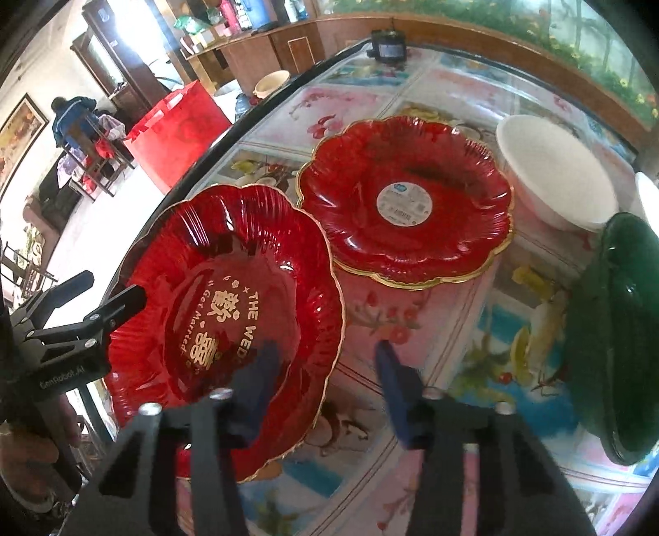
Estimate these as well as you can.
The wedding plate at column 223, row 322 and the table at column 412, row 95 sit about 32.7 cm from each other.
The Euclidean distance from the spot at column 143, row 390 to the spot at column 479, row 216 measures 29.2 cm.
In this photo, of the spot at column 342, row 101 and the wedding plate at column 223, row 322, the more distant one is the spot at column 342, row 101.
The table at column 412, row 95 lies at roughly 24.4 cm from the camera.
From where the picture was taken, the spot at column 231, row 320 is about 17.5 cm away.
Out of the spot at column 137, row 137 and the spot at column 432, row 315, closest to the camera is the spot at column 432, row 315.
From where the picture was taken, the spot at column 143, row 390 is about 15.5 cm away.
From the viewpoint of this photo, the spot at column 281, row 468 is 13.0 cm away.
